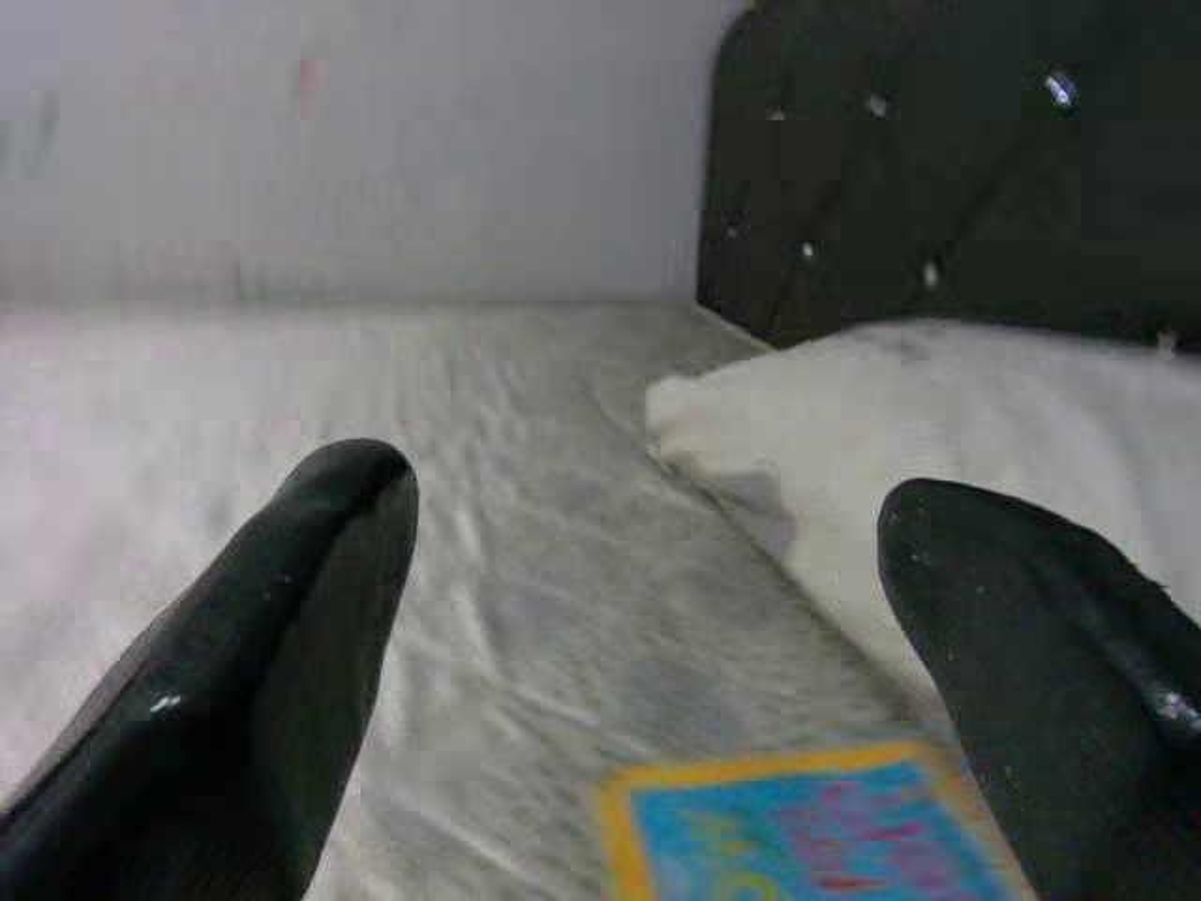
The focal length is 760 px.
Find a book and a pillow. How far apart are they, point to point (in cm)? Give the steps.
Book: pixel (869, 824), depth ~ 36.7 cm
Pillow: pixel (798, 436), depth ~ 55.9 cm
Gap in the image plane ~ 19.2 cm
Depth gap = 55.9 - 36.7 = 19.2 cm
Distance = sqrt(gap in the image plane**2 + depth gap**2) = sqrt(19.2**2 + 19.2**2) = 27.2 cm
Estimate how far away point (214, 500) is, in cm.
66.2
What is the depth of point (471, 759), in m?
0.398
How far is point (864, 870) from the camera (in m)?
0.343
